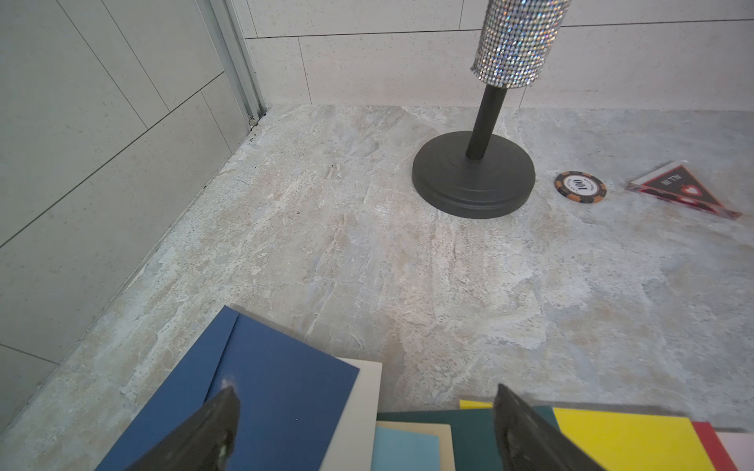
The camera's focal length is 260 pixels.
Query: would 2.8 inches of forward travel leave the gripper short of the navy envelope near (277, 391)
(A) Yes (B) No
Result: B
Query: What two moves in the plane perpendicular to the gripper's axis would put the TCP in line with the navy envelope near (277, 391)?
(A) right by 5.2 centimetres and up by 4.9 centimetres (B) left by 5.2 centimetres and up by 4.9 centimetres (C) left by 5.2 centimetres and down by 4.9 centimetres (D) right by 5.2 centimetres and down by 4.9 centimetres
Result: C
